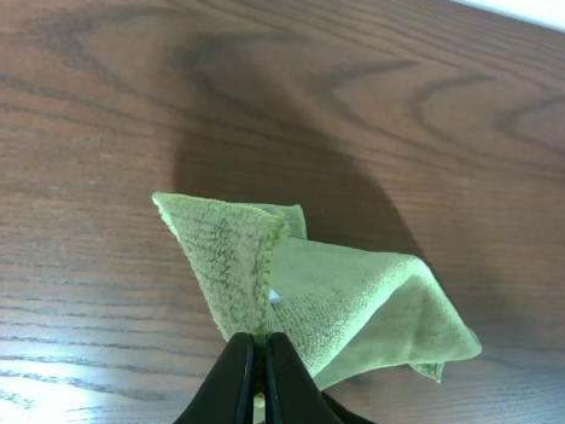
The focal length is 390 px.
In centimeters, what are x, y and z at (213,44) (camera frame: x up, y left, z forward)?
(12.8, 5.4, 29.7)

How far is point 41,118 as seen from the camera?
0.254 metres

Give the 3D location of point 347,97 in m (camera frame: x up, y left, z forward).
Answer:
(0.097, -0.054, 0.337)

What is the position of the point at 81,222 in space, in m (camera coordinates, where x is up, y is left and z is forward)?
(-0.008, 0.140, 0.263)

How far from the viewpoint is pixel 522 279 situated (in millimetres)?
405

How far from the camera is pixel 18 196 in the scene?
9.81 inches

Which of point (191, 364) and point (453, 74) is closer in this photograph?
point (191, 364)

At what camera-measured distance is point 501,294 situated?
39.6 cm

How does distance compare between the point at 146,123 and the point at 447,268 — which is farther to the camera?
the point at 447,268

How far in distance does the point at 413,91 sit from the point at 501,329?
246mm

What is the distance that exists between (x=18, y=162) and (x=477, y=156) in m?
0.387

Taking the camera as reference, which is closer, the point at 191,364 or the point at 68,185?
the point at 68,185

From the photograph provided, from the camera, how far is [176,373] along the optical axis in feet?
0.935

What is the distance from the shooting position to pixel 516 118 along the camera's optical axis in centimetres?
40.5

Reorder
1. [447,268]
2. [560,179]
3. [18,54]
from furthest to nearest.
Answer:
[560,179] → [447,268] → [18,54]

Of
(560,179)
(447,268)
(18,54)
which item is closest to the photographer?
(18,54)

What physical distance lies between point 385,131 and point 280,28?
0.408 feet

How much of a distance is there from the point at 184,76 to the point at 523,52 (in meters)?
0.343

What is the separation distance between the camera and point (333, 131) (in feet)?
1.090

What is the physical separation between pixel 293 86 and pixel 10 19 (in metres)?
0.205

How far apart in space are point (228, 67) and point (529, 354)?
401 mm

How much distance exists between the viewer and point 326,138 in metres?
0.330

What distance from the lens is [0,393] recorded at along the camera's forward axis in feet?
0.801
